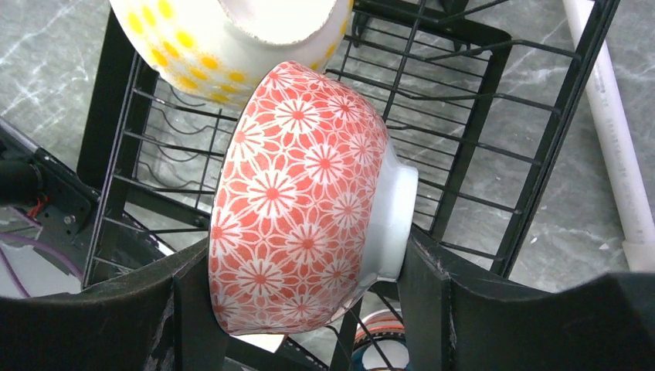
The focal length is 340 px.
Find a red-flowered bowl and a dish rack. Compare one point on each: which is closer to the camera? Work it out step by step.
Red-flowered bowl: pixel (312, 214), depth ≈ 9.6 cm
Dish rack: pixel (424, 61), depth ≈ 38.2 cm
Compare the depths: 9.6 < 38.2
Answer: red-flowered bowl
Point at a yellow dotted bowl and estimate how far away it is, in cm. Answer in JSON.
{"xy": [212, 42], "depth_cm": 13.3}
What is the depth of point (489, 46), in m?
0.33
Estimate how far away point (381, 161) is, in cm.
11.0
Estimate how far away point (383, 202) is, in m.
0.11
